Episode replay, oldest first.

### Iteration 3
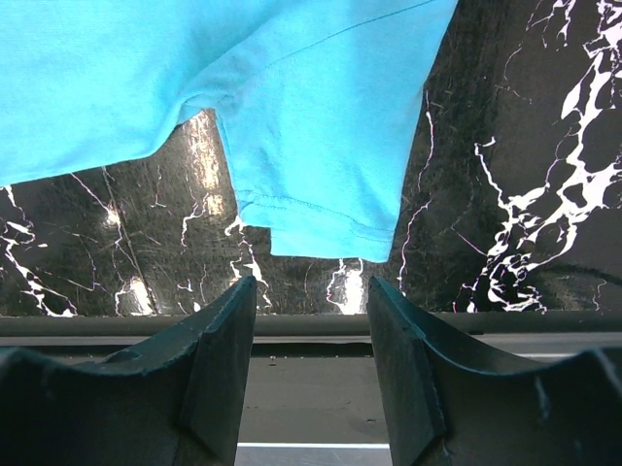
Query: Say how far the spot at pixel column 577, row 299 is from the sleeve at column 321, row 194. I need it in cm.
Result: about 19.0cm

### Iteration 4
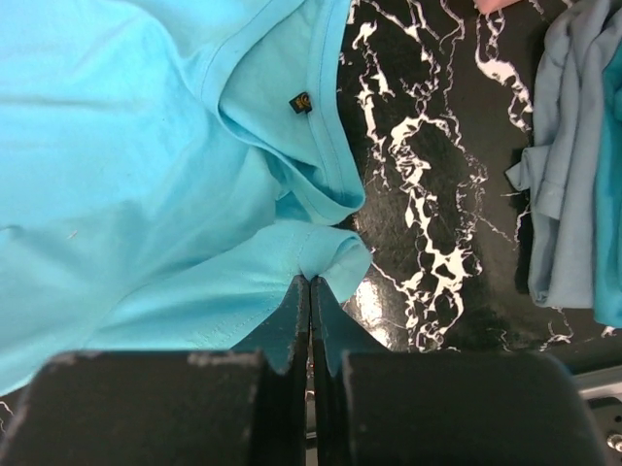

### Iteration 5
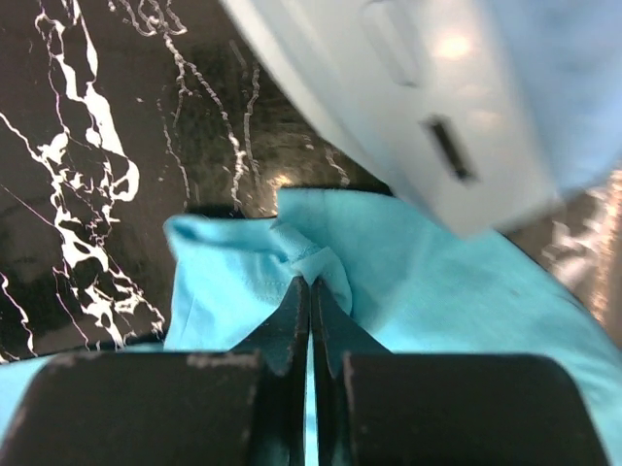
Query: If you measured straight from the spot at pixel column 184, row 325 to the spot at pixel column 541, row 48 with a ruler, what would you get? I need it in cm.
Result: about 17.2cm
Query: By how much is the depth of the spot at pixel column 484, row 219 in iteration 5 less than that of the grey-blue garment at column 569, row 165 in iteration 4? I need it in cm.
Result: 19.4cm
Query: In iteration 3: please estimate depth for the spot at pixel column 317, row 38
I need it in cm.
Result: about 16.5cm
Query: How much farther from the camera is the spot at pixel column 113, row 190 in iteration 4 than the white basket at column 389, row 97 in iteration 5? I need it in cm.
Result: 24.2cm
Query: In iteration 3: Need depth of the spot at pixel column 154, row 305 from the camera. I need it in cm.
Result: about 27.1cm
